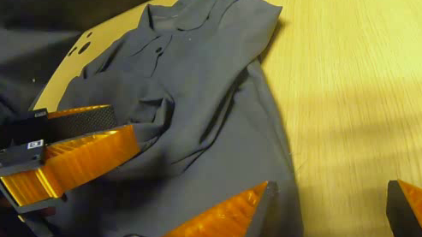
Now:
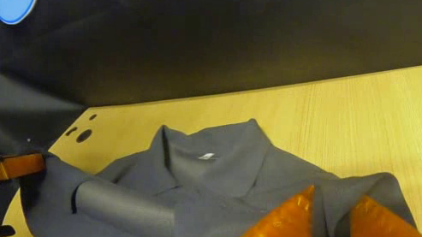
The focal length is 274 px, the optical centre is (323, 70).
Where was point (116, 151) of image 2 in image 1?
[116, 41]
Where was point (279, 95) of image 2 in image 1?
out of view
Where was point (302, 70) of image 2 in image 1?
out of view
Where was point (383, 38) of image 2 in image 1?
out of view
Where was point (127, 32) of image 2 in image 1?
out of view
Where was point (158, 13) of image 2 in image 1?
out of view
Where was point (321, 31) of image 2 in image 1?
out of view
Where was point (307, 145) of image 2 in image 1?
out of view
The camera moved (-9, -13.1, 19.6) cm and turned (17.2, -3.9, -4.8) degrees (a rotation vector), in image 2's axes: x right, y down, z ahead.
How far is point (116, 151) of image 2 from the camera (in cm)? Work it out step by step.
In image 1: (116, 41)
Lens distortion: too large to triangulate
Depth by eye ≈ 39.7 cm
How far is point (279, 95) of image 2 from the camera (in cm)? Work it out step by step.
In image 1: out of view, so can't triangulate
Depth by eye ≈ 46.2 cm
